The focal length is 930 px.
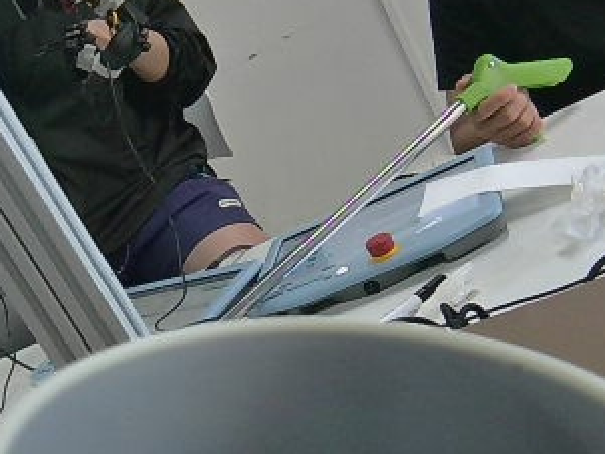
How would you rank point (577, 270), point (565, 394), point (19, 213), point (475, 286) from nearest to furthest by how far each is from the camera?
point (565, 394), point (19, 213), point (577, 270), point (475, 286)

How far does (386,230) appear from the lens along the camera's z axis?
1.027 m

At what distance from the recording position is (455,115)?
3.685 feet

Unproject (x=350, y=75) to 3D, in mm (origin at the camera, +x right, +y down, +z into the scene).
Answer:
(122, -390, 2452)

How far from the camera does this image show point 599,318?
1.763ft

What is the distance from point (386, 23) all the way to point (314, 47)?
189 mm

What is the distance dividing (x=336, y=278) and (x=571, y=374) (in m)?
0.854

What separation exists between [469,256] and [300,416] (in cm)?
82.0

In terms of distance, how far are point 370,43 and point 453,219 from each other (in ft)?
4.977

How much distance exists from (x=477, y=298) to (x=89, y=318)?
39.7cm

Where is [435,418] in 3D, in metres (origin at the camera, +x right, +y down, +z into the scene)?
(0.020, 0.029, 0.142)

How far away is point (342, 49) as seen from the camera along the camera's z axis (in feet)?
7.974

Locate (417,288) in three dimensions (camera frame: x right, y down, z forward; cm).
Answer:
(11.2, 6.1, 92.5)

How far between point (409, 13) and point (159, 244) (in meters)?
1.138

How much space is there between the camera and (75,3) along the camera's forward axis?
1213 millimetres

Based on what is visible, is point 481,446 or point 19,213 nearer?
point 481,446

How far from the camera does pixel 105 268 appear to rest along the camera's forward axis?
600 mm

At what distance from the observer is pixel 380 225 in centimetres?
105.1

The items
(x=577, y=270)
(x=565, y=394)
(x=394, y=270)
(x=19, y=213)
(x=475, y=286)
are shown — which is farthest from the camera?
(x=394, y=270)

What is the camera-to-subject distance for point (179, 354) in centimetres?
13.4

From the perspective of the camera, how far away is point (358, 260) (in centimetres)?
99.4

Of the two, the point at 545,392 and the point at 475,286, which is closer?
the point at 545,392
